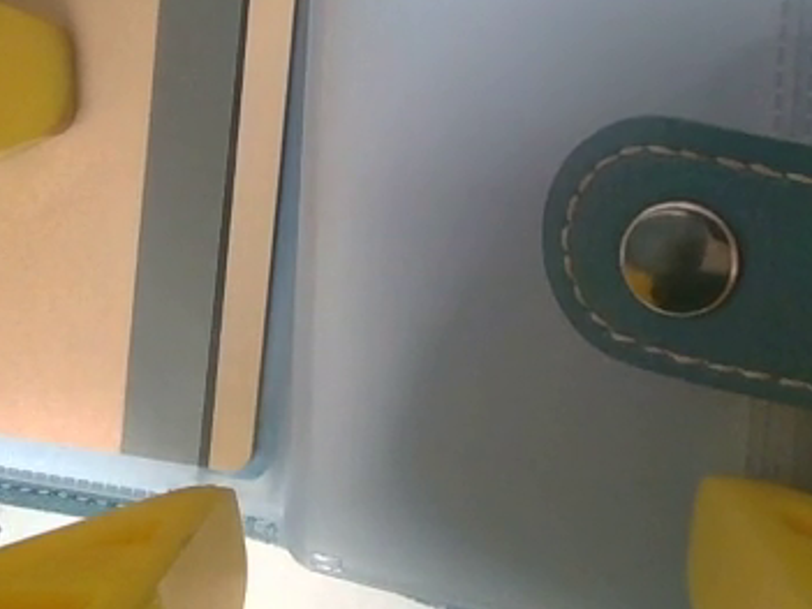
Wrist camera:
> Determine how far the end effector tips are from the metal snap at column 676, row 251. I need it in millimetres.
About 38 millimetres.
